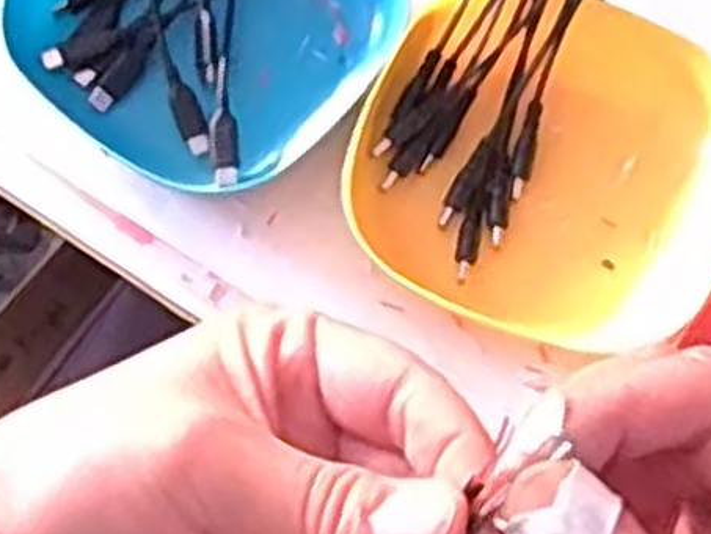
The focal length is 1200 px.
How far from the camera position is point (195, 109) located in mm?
469

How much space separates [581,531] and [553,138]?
28.4 cm

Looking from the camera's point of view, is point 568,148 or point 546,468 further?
point 568,148

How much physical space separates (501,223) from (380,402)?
0.721 ft

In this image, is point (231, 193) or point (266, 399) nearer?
point (266, 399)

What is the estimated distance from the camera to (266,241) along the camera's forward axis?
46.0cm

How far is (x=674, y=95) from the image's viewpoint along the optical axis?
472 mm

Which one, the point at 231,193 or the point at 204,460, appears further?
the point at 231,193

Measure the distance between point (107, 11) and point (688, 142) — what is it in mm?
237

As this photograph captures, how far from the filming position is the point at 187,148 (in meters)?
0.466

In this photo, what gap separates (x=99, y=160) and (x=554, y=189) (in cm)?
17.7

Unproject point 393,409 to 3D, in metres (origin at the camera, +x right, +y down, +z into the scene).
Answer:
(0.008, 0.029, 0.248)

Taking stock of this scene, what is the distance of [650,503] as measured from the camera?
0.258 m

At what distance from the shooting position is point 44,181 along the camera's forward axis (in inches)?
18.12

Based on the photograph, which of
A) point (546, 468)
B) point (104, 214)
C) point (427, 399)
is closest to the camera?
point (546, 468)

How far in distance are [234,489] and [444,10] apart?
0.283 meters

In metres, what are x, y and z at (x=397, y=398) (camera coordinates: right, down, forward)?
(0.009, 0.027, 0.248)

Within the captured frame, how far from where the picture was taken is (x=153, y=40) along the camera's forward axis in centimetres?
47.9

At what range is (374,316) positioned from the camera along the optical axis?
0.454m

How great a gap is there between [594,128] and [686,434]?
0.268 meters

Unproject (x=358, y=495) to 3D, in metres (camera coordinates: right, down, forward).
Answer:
(0.001, 0.043, 0.228)

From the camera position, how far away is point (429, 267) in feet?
1.497

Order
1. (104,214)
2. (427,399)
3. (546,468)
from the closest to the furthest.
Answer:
(546,468) → (427,399) → (104,214)
